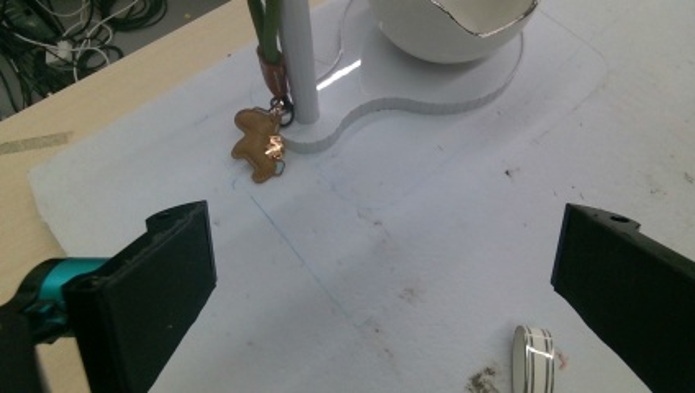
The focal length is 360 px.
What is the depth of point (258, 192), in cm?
27.7
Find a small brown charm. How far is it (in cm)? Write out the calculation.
Pixel: (259, 148)
Edges: (254, 108), (259, 182)
Size in pixels = √((259 - 254)² + (182 - 108)²) = 74 px
Actual size ≈ 5.7 cm
Distance = focal length · actual size / size in pixels = 360 · 5.7 / 74 = 27.7 cm
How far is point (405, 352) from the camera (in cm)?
23.4
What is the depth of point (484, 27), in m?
0.311
